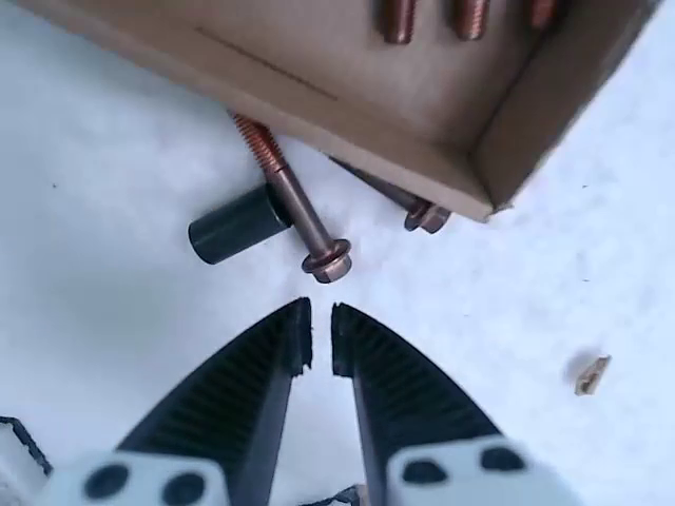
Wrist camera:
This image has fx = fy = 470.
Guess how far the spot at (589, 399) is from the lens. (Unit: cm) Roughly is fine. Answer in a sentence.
I'd estimate 22 centimetres.
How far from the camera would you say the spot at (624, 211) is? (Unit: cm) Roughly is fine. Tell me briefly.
Somewhere near 18 centimetres.
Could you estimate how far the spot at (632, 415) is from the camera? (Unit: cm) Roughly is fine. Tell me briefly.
23 centimetres or so.
